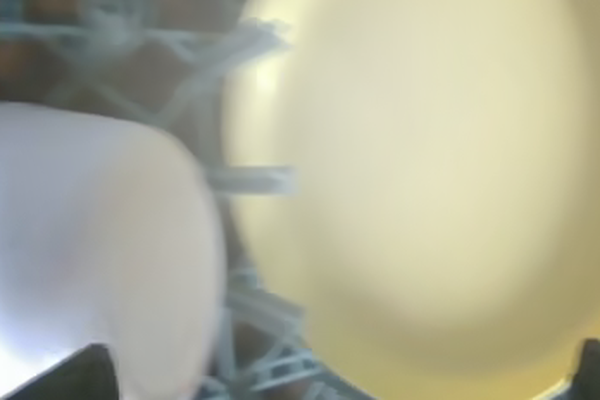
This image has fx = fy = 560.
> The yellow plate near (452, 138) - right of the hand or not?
yes
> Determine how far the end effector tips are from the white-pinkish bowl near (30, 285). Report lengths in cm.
About 9.2 cm.
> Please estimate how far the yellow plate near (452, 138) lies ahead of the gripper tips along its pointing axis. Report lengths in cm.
Estimated 14.4 cm.
